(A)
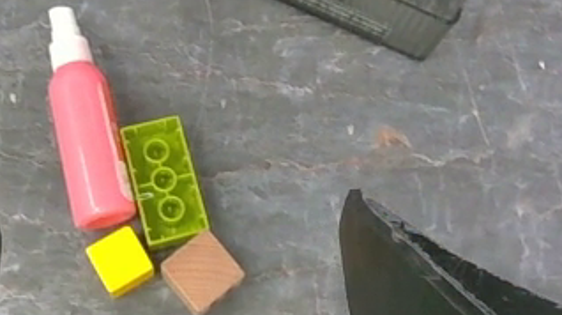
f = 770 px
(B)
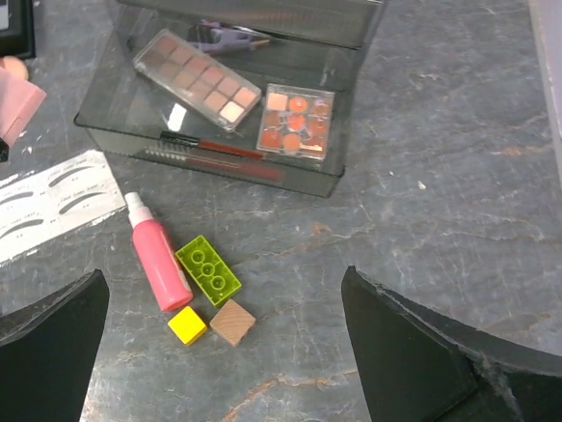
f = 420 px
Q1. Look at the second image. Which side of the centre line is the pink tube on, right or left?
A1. Left

